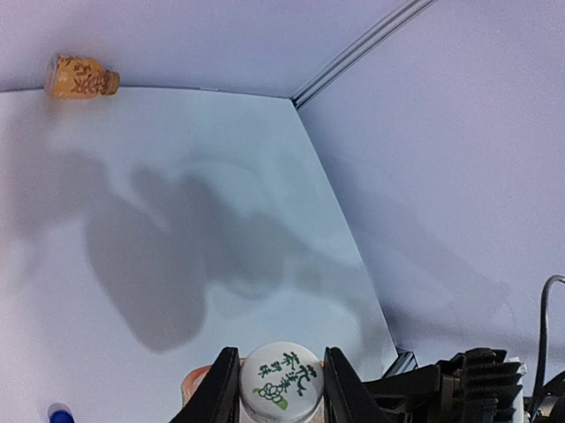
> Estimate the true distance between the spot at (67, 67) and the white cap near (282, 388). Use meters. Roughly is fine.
0.45 m.
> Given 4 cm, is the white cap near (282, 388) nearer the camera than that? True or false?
False.
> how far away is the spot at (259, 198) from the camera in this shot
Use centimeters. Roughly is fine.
55 cm.
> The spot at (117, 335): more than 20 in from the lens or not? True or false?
False.
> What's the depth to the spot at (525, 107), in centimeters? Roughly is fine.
41 cm.
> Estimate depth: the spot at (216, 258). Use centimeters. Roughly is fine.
44 cm.
